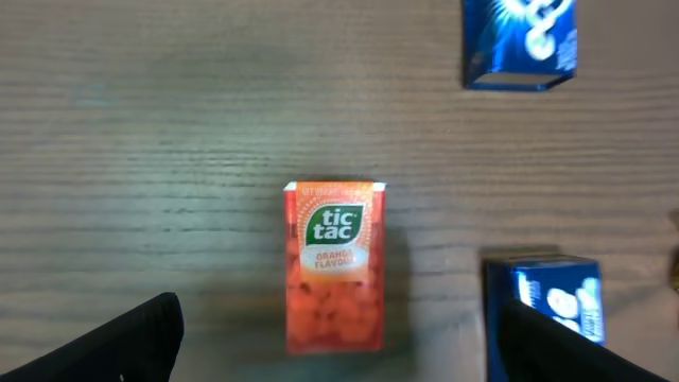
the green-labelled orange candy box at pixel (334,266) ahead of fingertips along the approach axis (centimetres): 2.7
